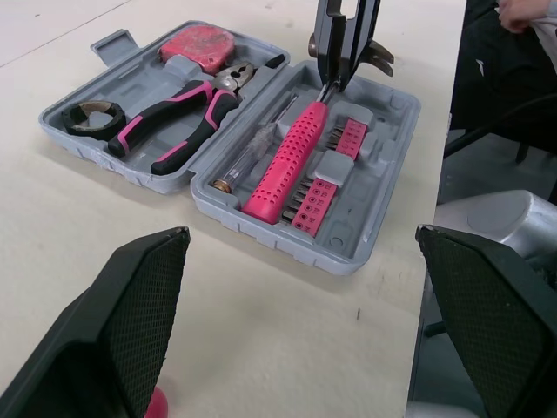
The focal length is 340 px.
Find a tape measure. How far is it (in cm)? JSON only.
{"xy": [196, 44], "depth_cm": 32.2}
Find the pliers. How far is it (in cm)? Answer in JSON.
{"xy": [218, 91], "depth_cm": 28.2}
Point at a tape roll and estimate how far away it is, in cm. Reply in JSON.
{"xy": [79, 116], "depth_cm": 25.7}
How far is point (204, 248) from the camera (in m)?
0.21
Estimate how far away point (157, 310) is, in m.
0.08
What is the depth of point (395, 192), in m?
0.26
